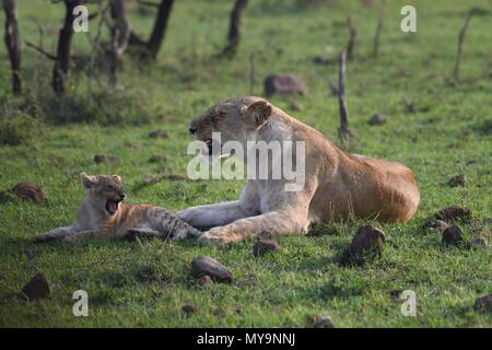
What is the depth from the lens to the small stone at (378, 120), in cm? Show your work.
Opposite edges: (367, 120), (387, 119)
Physical span across the line of sight ≈ 27.4 cm
Span in pixels = √((387 - 367)² + (120 - 119)²) = 20 px
Focal length ≈ 990 px
Depth = focal length × physical span / span in pixels = 990 × 27.4 / 20 = 1356.3 cm
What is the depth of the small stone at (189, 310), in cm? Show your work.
Opposite edges: (181, 309), (196, 309)
Physical span across the line of sight ≈ 9.9 cm
Span in pixels = 196 - 181 = 15 px
Depth = focal length × physical span / span in pixels = 990 × 9.9 / 15 = 653.4 cm
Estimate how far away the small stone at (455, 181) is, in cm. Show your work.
Opposite edges: (446, 182), (466, 181)
Physical span across the line of sight ≈ 21.5 cm
Span in pixels = √((466 - 446)² + (182 - 181)²) = 20 px
Depth = focal length × physical span / span in pixels = 990 × 21.5 / 20 = 1064.2 cm
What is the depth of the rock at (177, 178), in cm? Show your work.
Opposite edges: (167, 177), (186, 177)
Physical span across the line of sight ≈ 20.9 cm
Span in pixels = 186 - 167 = 19 px
Depth = focal length × physical span / span in pixels = 990 × 20.9 / 19 = 1089.0 cm
